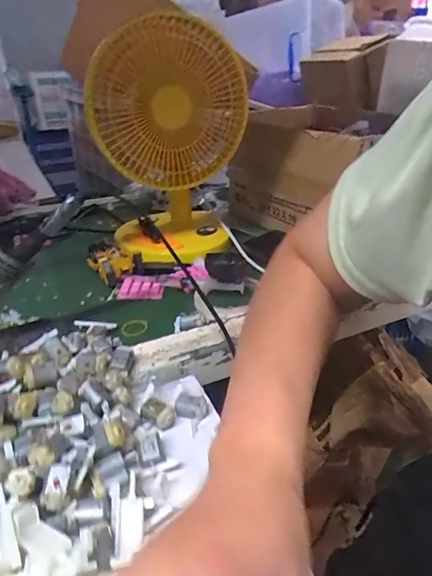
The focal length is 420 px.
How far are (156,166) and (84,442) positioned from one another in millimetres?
394

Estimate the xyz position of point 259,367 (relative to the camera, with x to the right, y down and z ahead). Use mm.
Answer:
(31, 56, 298)

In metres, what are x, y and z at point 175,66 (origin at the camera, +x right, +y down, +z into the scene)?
(-0.060, -0.332, 0.626)

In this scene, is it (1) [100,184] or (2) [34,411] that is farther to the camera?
(1) [100,184]

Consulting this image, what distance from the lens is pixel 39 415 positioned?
1.125ft

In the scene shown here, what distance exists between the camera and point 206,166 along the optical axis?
620 mm

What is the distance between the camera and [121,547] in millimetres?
270

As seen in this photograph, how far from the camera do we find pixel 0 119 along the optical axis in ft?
5.730

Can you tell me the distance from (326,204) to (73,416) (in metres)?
0.273

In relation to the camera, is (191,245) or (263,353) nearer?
(263,353)

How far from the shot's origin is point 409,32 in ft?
3.943

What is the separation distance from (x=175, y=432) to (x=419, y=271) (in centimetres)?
23.9

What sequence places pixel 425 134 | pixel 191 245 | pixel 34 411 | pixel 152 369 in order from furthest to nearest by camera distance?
pixel 191 245, pixel 152 369, pixel 34 411, pixel 425 134

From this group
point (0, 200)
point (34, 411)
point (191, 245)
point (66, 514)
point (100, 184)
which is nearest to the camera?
point (66, 514)

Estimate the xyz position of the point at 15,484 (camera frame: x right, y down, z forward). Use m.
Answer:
(-0.138, 0.135, 0.288)

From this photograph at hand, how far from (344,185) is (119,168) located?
351mm

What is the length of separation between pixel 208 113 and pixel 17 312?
359mm

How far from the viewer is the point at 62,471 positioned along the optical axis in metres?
0.294

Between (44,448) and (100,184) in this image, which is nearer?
(44,448)

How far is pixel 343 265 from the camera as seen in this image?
295 mm

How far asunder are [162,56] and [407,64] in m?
0.916

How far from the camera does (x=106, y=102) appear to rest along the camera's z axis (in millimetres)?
522

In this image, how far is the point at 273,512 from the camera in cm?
19.8
